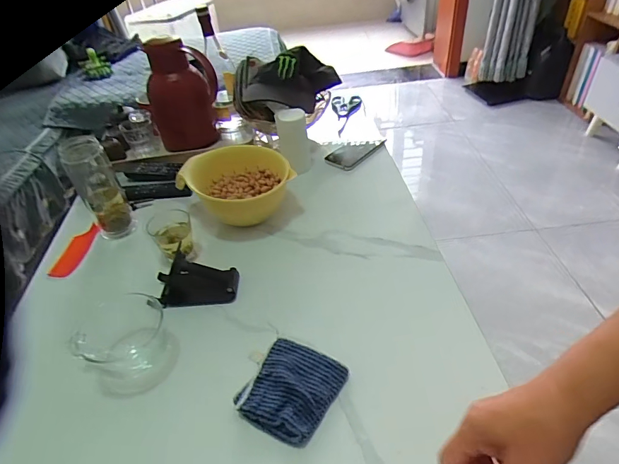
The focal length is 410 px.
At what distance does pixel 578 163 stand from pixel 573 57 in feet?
2.215

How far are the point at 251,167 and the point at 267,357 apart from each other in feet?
1.361

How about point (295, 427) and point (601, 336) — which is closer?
point (601, 336)

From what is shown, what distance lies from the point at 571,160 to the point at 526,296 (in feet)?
2.948

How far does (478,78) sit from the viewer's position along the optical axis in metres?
2.366

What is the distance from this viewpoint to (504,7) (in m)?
2.037

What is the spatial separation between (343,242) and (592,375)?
1.513 feet

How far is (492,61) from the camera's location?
223.6cm

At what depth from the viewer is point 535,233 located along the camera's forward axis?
1.432 metres

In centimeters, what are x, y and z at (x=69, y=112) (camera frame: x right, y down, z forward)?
(-90.3, -45.1, 153.6)

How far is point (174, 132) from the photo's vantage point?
105.7cm

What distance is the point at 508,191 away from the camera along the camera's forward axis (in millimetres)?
1669

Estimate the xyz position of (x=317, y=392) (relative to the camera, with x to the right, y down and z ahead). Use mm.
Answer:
(10, 195, 496)

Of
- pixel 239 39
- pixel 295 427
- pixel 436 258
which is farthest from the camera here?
pixel 239 39

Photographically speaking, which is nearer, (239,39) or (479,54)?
(239,39)

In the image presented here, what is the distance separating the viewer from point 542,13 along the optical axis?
2096 millimetres

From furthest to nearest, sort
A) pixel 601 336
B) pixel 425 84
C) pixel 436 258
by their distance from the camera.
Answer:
pixel 425 84 → pixel 436 258 → pixel 601 336

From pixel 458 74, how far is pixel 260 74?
2069 millimetres

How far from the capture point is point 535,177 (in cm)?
173.2

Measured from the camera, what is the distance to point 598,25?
1872 mm

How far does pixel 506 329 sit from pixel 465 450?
2.962 feet

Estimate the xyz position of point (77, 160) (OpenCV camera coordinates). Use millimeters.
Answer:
(-401, -123, 705)

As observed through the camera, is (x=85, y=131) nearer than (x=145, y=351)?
No
